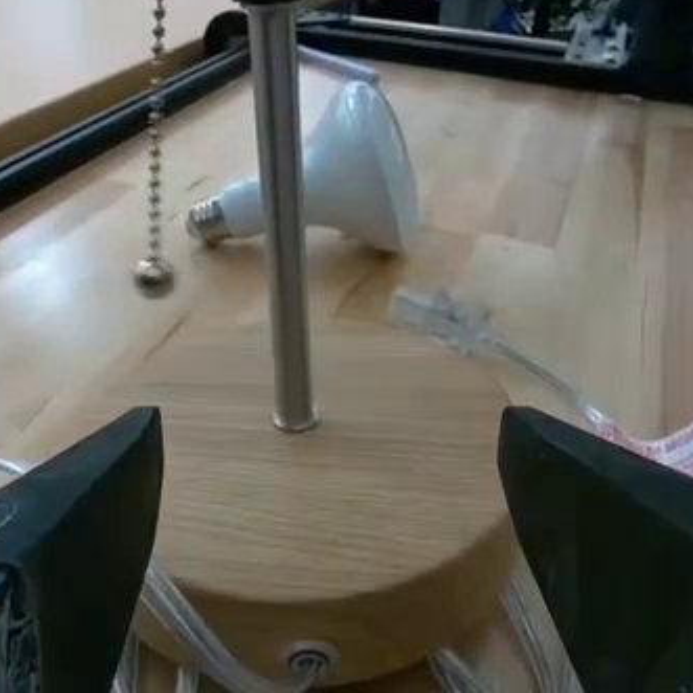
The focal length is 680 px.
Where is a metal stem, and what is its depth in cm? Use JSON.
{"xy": [266, 15], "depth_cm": 16.0}
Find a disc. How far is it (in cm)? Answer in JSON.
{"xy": [338, 539], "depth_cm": 18.2}
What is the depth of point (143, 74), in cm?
65.1
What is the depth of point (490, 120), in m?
0.57
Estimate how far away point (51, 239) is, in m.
0.41
